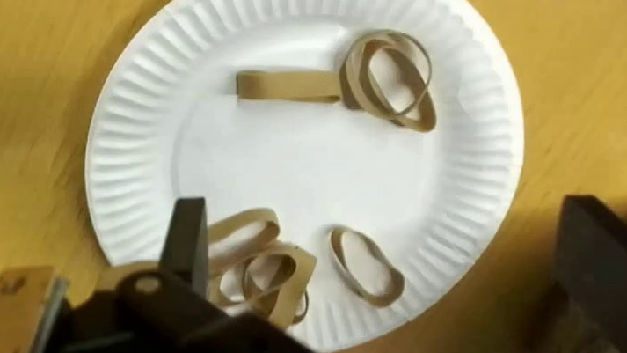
- 3D distance between pixel (346,7) and pixel (596,50) (m): 0.137
- pixel (120,77) behind pixel (62,318) (depth) (m): 0.182
- pixel (346,7) distance to camera (m): 0.305
- deeper object, pixel (16,296) vs pixel (596,50): pixel (596,50)
- pixel (150,202) z distance from camera (m): 0.327
